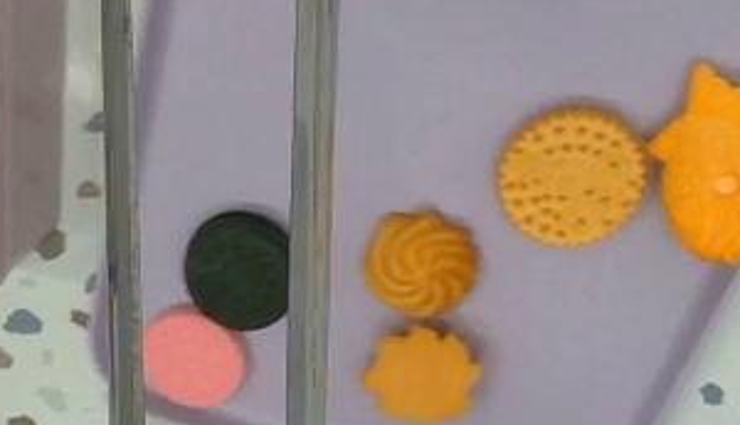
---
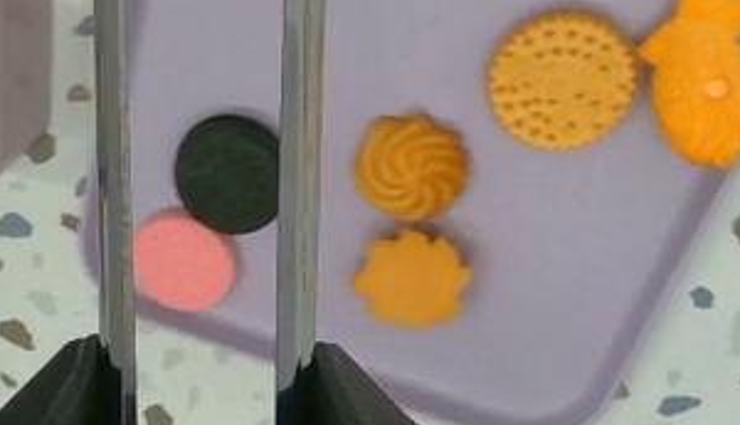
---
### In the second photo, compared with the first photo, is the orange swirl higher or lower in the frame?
Higher.

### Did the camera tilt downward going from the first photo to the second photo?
Yes.

